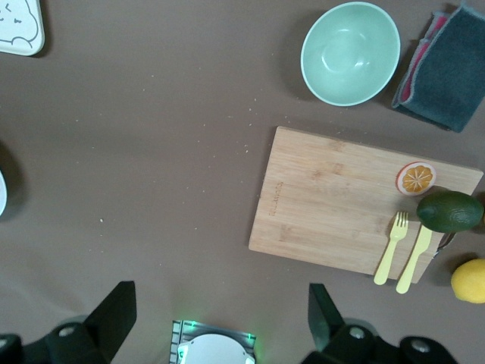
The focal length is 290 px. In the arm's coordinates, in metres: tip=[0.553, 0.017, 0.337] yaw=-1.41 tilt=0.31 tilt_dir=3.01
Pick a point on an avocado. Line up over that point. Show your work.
Avocado: at (449, 211)
Going straight down, the gripper lands at: (255, 135)
Error right in the picture ≈ 0.286 m
Error up in the picture ≈ -0.088 m
Picture right, in the arm's axes = (cos(yaw), sin(yaw)) = (cos(-1.41), sin(-1.41)) = (0.160, -0.987)
Picture up, in the arm's axes = (-sin(yaw), cos(yaw)) = (0.987, 0.160)
Move = error right × picture right + error up × picture up = 0.286 × (0.160, -0.987) + (-0.088) × (0.987, 0.160) = (-0.041, -0.296) m
Goal = tip + move = (0.553, 0.017) + (-0.041, -0.296) = (0.512, -0.279) m
Length of the move = √((-0.041)² + (-0.296)²) = 0.299 m
Lined up before the move (within 0.02 m)? 0.299 ≥ 0.02, so no
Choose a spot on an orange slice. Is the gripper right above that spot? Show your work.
Orange slice: at (414, 179)
Going straight down, the gripper lands at: (255, 135)
Error right in the picture ≈ 0.254 m
Error up in the picture ≈ -0.060 m
Picture right, in the arm's axes = (cos(yaw), sin(yaw)) = (cos(-1.41), sin(-1.41)) = (0.160, -0.987)
Picture up, in the arm's axes = (-sin(yaw), cos(yaw)) = (0.987, 0.160)
Move = error right × picture right + error up × picture up = 0.254 × (0.160, -0.987) + (-0.060) × (0.987, 0.160) = (-0.019, -0.260) m
Goal = tip + move = (0.553, 0.017) + (-0.019, -0.260) = (0.534, -0.243) m
Length of the move = √((-0.019)² + (-0.260)²) = 0.261 m
Lined up (within 0.02 m)? 0.261 ≥ 0.02, so no
